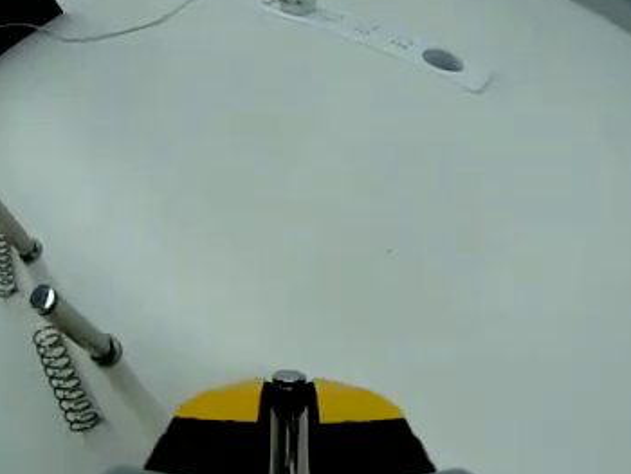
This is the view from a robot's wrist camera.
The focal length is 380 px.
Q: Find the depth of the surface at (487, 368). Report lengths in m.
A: ~0.16 meters
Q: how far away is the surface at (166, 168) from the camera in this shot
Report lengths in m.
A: ~0.22 meters
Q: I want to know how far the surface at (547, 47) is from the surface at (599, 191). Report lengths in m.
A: ~0.25 meters
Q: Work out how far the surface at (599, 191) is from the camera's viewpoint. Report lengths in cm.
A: ~23 centimeters
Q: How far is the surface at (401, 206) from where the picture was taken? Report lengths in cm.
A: ~21 centimeters
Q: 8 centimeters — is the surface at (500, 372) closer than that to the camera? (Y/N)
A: N
